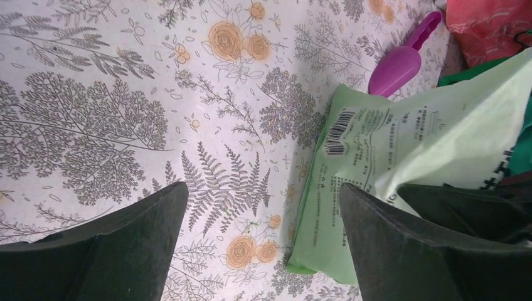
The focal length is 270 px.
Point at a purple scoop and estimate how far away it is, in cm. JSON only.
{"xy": [398, 68], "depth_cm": 43.1}
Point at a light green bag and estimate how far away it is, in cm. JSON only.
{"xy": [433, 139], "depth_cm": 23.4}
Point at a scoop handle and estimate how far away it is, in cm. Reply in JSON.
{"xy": [427, 26], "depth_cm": 48.6}
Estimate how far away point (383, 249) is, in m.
0.10
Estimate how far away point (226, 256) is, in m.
0.31
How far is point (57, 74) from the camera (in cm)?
20.3
